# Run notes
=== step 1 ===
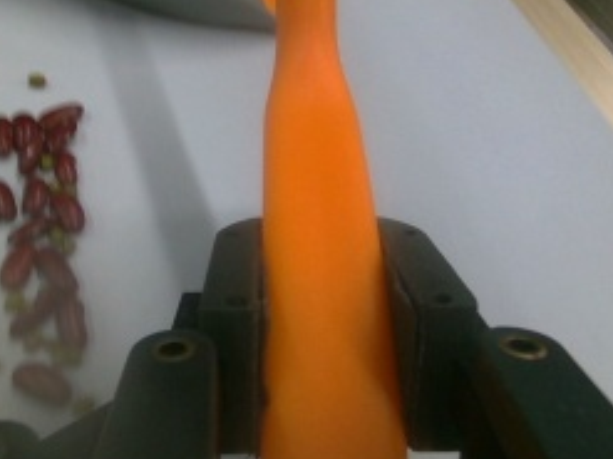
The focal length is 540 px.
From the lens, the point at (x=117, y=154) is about 18.7 cm away.
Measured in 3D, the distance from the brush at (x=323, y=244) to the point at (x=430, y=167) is 16.2 cm.
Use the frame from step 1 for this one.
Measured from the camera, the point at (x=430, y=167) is 23.7 cm away.
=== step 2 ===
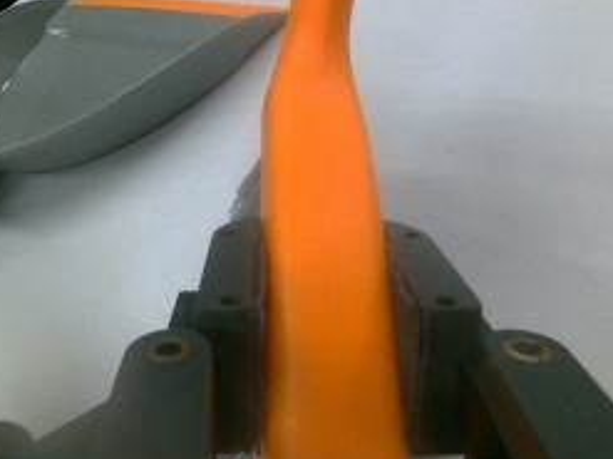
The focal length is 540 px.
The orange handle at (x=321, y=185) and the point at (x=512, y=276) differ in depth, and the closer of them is the orange handle at (x=321, y=185).
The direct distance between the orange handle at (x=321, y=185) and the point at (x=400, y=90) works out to 12.6 cm.
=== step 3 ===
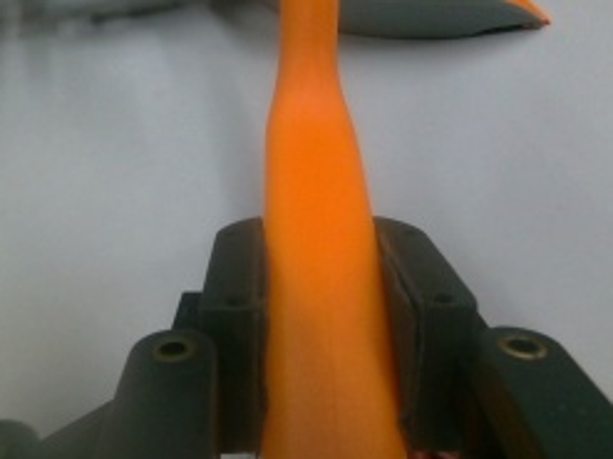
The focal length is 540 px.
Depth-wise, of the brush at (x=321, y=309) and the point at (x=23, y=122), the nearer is the brush at (x=321, y=309).
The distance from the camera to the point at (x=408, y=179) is 20.8 cm.
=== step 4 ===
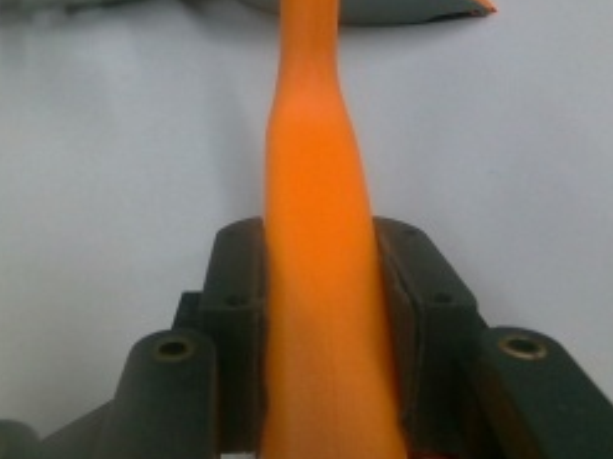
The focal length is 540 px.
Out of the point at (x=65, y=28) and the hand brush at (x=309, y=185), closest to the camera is the hand brush at (x=309, y=185).
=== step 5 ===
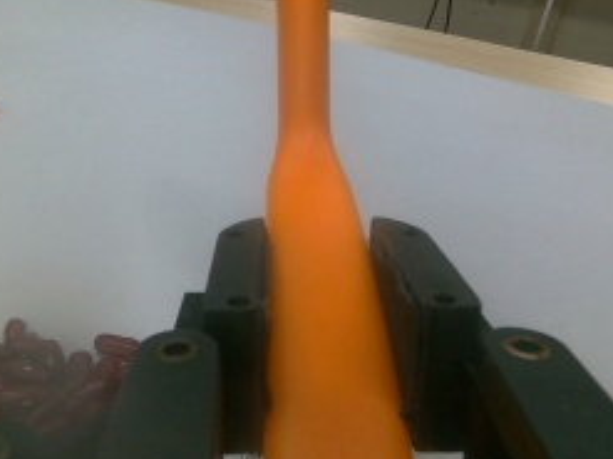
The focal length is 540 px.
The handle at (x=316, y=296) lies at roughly 9.0 cm from the camera.
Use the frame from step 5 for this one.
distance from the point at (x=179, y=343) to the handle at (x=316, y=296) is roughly 2.7 cm
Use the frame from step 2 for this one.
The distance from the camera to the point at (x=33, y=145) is 20.0 cm.
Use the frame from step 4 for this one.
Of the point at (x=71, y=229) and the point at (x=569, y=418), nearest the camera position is the point at (x=569, y=418).
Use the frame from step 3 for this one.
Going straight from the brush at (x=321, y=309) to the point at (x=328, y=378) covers 1.1 cm.
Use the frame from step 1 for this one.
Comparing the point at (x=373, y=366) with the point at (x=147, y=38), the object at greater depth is the point at (x=147, y=38).
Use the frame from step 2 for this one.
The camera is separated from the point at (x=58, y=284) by 19.6 cm.
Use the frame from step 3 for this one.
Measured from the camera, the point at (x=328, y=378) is 7.9 cm away.
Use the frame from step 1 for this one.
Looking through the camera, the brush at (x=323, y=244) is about 8.5 cm away.
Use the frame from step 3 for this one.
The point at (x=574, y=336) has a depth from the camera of 16.5 cm.
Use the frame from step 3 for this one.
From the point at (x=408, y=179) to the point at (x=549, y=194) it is 5.0 cm.
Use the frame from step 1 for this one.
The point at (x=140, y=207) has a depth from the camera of 17.8 cm.
